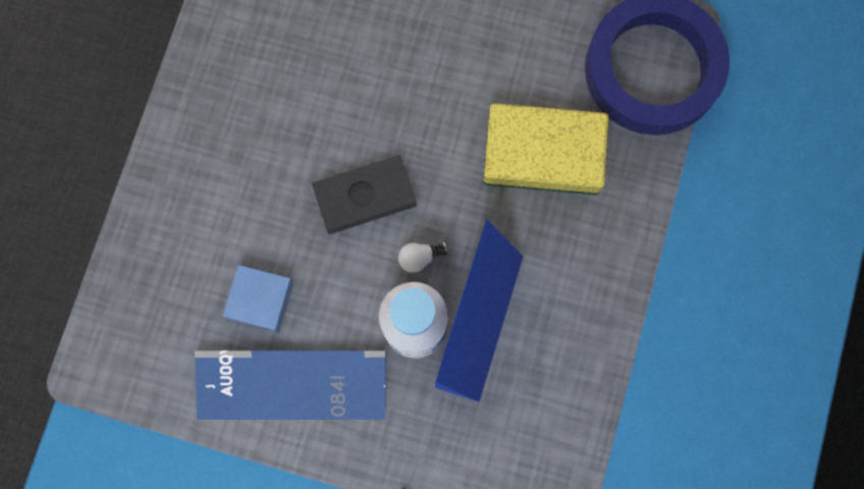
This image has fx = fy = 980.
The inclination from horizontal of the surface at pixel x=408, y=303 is 0 deg.
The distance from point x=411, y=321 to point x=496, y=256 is 9 cm.
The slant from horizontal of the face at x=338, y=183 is 0 deg.
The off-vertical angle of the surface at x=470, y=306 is 21 deg.
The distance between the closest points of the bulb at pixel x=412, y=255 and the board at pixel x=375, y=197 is 3 cm.
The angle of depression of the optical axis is 79 deg.
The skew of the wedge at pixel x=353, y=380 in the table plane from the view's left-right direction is 0 deg.
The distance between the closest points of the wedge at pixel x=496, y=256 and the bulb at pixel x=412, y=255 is 2 cm.
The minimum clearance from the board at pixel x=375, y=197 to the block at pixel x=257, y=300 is 5 cm.
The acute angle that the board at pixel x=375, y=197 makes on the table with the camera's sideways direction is 18 deg.
